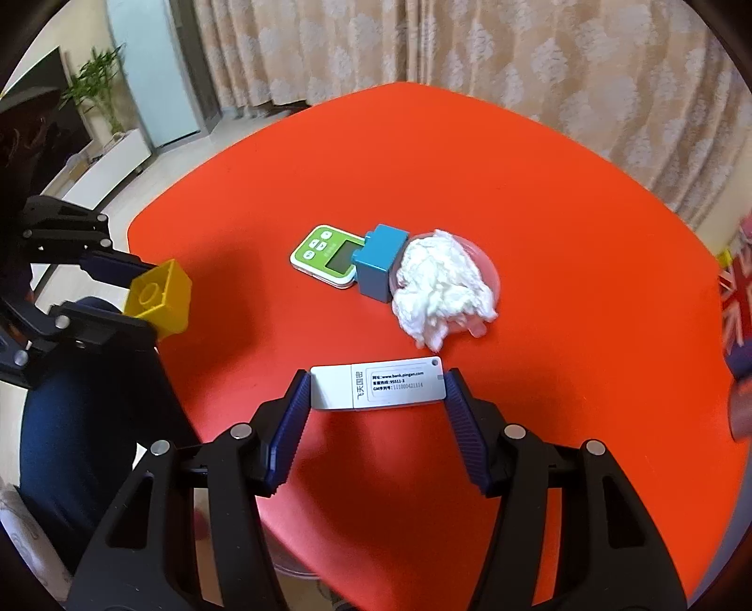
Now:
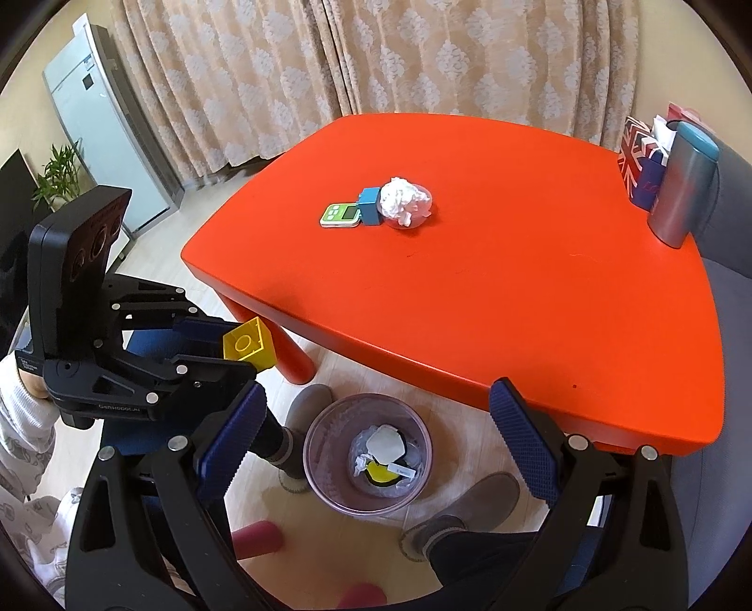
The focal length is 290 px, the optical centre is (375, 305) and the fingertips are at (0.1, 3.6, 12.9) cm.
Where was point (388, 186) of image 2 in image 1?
[423, 246]
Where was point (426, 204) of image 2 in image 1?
[483, 319]
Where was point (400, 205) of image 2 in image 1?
[432, 316]
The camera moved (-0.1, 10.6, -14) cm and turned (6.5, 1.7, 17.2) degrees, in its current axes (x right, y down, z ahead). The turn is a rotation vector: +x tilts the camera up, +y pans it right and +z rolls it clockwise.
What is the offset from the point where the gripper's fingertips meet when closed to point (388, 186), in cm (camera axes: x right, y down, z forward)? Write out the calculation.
In image 1: (423, 246)
Lens distortion: too large to triangulate
Estimated depth: about 28.3 cm
Right of the camera: about 1.3 cm
Down from the camera: about -12.3 cm
Offset = (right, down, depth) - fingertips = (1.3, -12.3, 28.3) - (0.1, 3.6, 12.9) = (1.2, -15.9, 15.4) cm
Would closing now pinch that exact spot? no
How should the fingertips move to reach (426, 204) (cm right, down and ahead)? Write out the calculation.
In image 1: (483, 319)
Lens distortion: small
Corrected for the turn = (483, 319) rotated by (-6.5, -1.7, -17.2) degrees = (478, 320)
Disparity in y = 320 - 204 = 116 px
Pixels from centre = 320 - 305 = 15 px
Depth = (focal length * move down - pixels from centre * move ahead) / disparity = (290 * 10.6 - 15 * (-14)) / 116 = (3074 - (-210)) / 116 = 3284 / 116 = 28.3 cm
Right of the camera: about 5.2 cm
Down from the camera: about -10.3 cm
Offset = (right, down, depth) - fingertips = (5.2, -10.3, 28.3) - (0.1, 3.6, 12.9) = (5.1, -13.9, 15.4) cm
Would closing now pinch that exact spot? no
